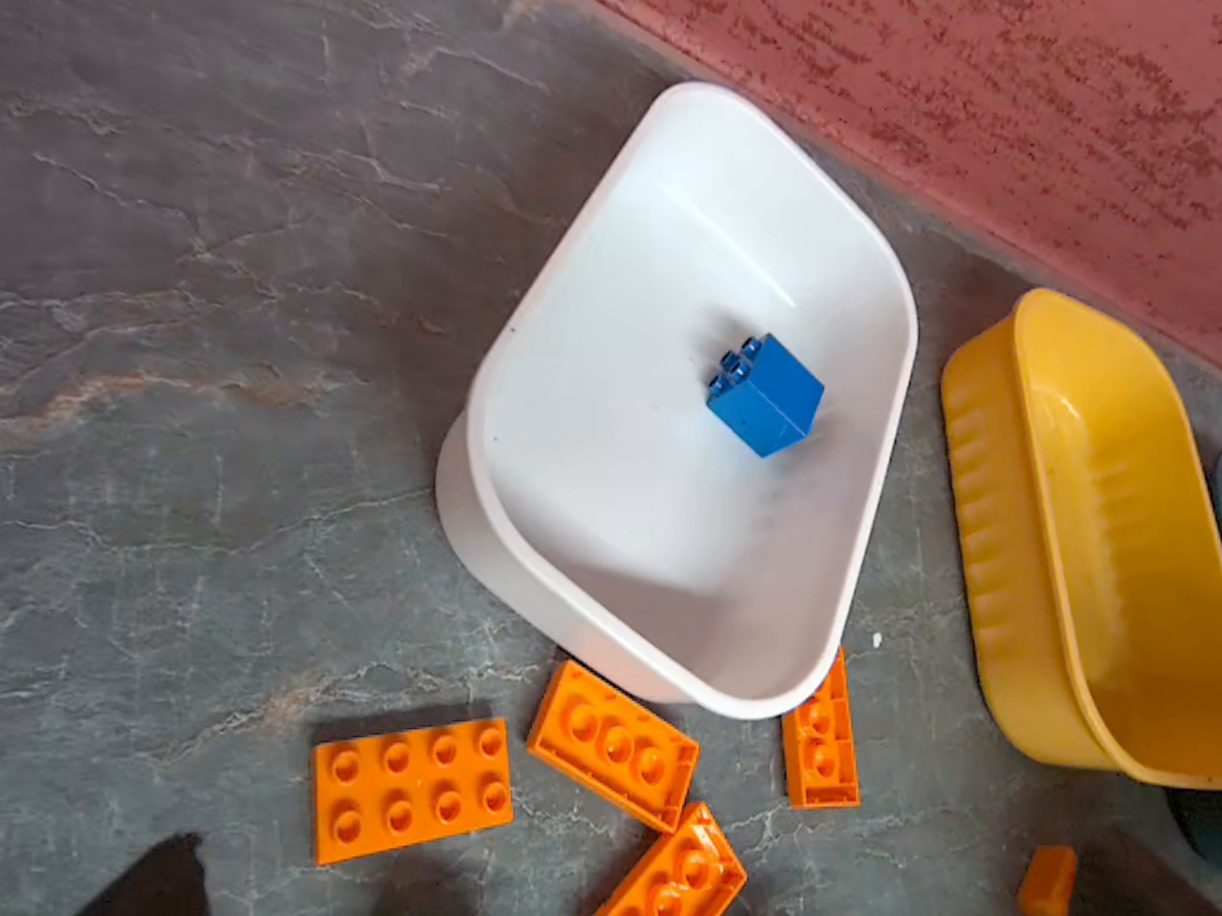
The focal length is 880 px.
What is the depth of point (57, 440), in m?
0.272
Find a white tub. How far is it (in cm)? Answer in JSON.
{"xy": [680, 552], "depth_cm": 38.0}
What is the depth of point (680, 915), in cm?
31.5
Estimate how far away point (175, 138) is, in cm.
32.6
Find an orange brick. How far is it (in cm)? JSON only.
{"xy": [404, 789], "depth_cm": 28.2}
